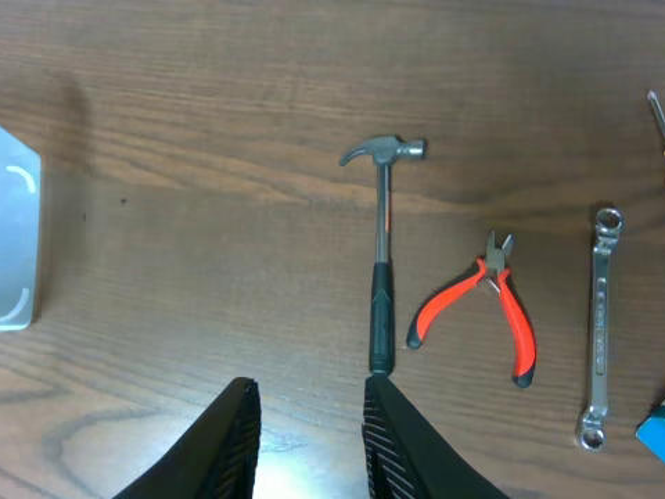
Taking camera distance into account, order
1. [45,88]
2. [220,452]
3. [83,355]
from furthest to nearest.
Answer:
[45,88] → [83,355] → [220,452]

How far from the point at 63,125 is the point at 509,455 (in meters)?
0.46

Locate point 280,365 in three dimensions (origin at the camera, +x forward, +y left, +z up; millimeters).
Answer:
(337, 40, -87)

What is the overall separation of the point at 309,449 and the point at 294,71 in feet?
1.02

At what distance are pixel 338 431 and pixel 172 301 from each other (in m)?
0.16

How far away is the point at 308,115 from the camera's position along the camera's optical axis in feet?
1.26

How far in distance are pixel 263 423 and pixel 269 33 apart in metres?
0.34

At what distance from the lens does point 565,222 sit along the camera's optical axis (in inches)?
13.54

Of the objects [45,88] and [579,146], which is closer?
[579,146]

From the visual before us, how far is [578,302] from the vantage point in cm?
33.0

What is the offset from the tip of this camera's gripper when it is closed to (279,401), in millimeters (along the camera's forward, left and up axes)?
(236, 33, -78)

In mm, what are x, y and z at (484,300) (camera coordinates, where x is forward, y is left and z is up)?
(336, -110, -37)

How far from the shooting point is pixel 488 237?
34.5cm

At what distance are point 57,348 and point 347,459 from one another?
0.25 metres

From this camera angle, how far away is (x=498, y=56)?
38.1cm

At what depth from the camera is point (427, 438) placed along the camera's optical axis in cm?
6.7

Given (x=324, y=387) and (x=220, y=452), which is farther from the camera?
(x=324, y=387)

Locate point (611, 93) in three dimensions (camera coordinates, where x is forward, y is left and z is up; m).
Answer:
(0.364, -0.218, 0.122)

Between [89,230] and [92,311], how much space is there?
0.07 meters

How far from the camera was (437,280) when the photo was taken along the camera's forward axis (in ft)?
1.12

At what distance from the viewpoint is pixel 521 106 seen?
369 millimetres

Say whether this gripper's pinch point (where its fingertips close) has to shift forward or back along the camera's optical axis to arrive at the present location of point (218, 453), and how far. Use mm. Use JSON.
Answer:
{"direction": "back", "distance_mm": 34}

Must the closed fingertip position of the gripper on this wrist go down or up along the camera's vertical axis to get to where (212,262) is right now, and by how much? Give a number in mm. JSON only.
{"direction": "up", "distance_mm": 24}

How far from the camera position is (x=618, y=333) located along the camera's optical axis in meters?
0.32

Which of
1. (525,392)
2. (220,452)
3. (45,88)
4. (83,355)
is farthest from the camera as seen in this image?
(45,88)

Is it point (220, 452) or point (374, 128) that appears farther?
point (374, 128)

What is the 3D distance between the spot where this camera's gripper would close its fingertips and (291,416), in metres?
0.25
